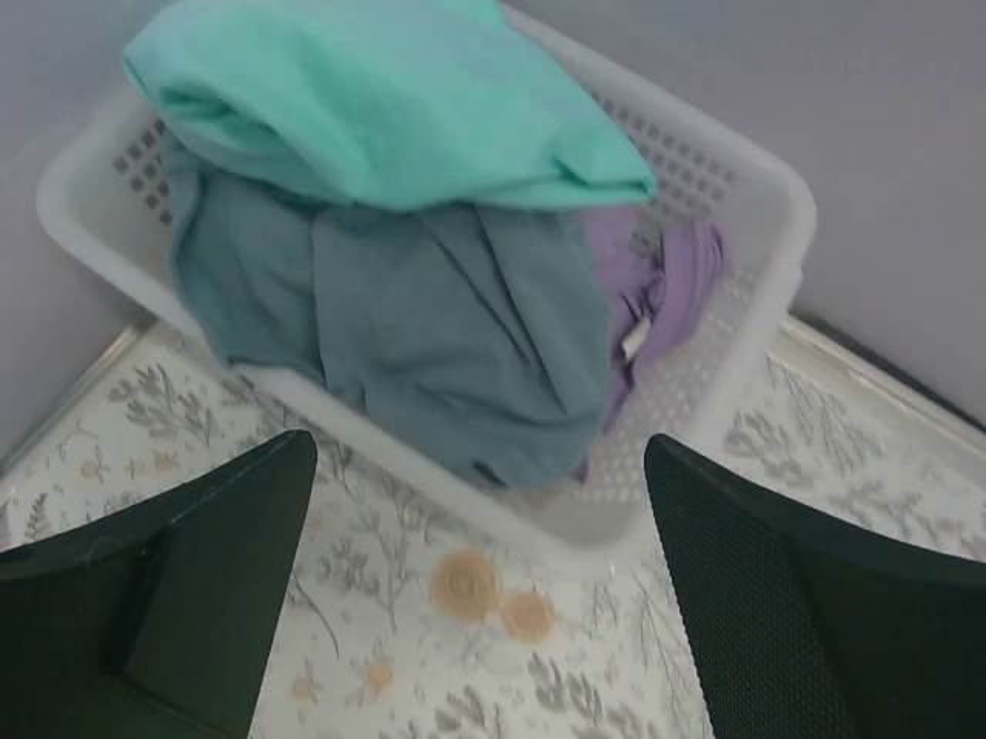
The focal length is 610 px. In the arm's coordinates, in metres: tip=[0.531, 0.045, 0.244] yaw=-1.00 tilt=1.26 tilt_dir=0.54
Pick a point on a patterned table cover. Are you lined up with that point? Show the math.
Patterned table cover: at (422, 631)
Where the gripper would land, going straight down: (433, 546)
Offset right in the picture ≈ -0.004 m
Offset up in the picture ≈ -0.046 m
Picture right, in the arm's axes = (cos(yaw), sin(yaw)) = (cos(-1.00), sin(-1.00)) = (0.540, -0.841)
Picture up, in the arm's axes = (-sin(yaw), cos(yaw)) = (0.841, 0.540)
Move = offset right * picture right + offset up * picture up = -0.004 * (0.540, -0.841) + (-0.046) * (0.841, 0.540) = (-0.041, -0.021) m
Goal = tip + move = (0.531, 0.045) + (-0.041, -0.021) = (0.490, 0.024) m
Distance to move = sqrt((-0.041)^2 + (-0.021)^2) = 0.046 m
Lined up (within 0.02 m)? 0.046 >= 0.02, so no
